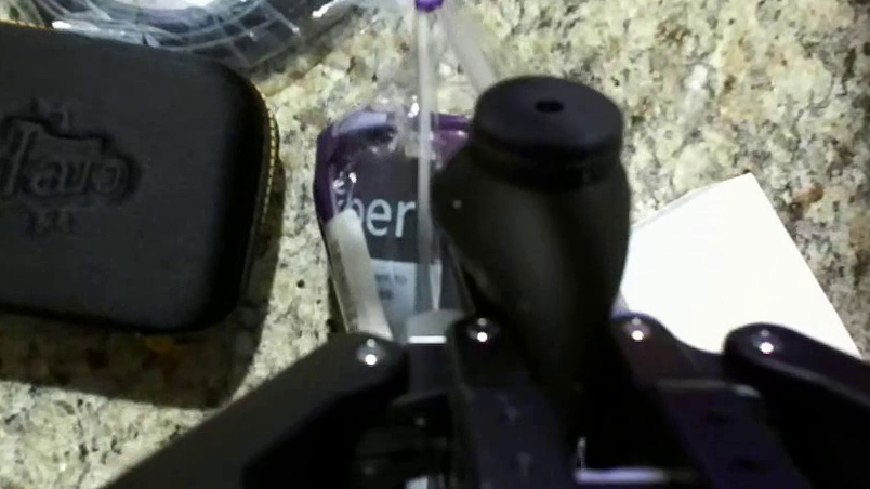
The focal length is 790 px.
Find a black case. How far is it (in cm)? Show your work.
Position in the image: (64, 154)
Edge pixels: (35, 312), (83, 37)
Size in the image = sqrt((83 - 35)**2 + (312 - 37)**2) = 279 px
Physical size ~ 9.2 cm
Distance = focal length * physical size / size in the image = 790 * 9.2 / 279 = 26.1 cm
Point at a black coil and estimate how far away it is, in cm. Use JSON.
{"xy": [237, 29], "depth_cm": 30.0}
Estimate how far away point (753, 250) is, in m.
0.281
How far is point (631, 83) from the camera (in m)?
0.331
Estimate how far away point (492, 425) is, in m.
0.097
